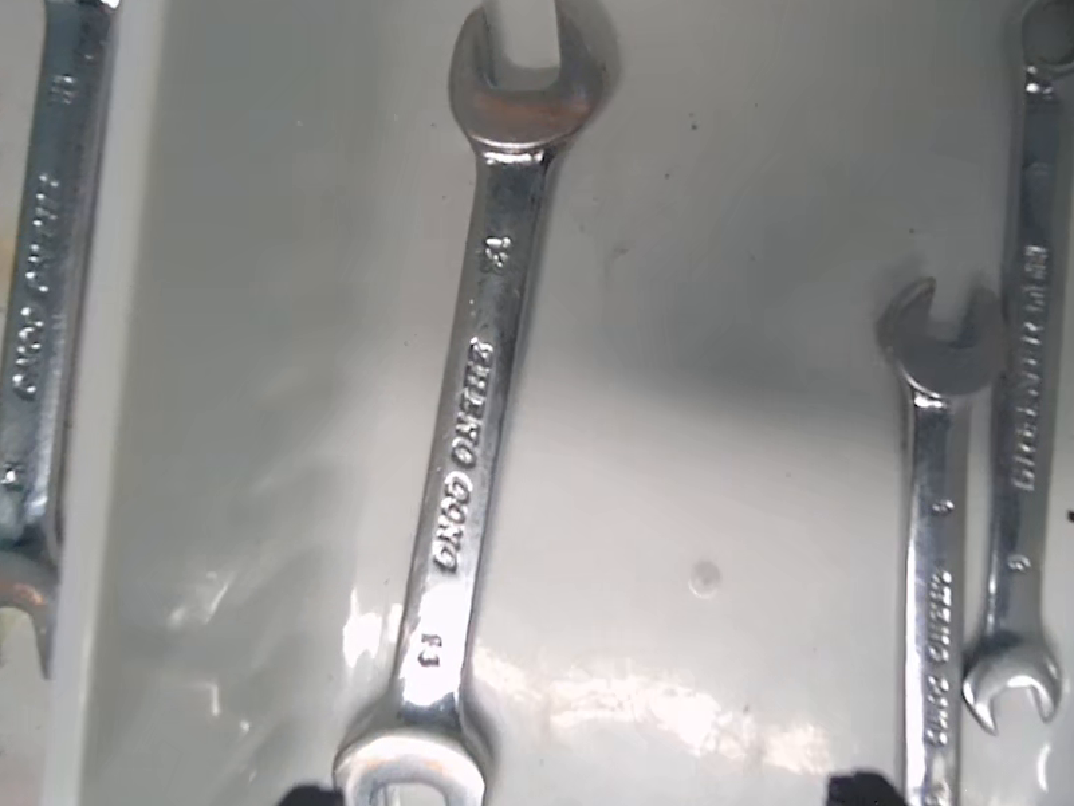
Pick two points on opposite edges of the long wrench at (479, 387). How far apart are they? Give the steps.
True span ~ 12.9 cm
Opposite edges: (413, 787), (533, 70)
Span in pixels = sqrt((533 - 413)**2 + (787 - 70)**2) = 727 px
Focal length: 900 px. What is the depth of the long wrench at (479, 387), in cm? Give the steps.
Depth = focal length * true span / span in pixels = 900 * 12.9 / 727 = 16.0 cm
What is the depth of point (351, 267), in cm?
17.0
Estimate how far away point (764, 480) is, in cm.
16.4
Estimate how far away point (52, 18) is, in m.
0.171
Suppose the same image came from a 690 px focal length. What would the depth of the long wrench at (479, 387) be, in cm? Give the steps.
Depth = focal length * true span / span in pixels = 690 * 12.9 / 727 = 12.2 cm
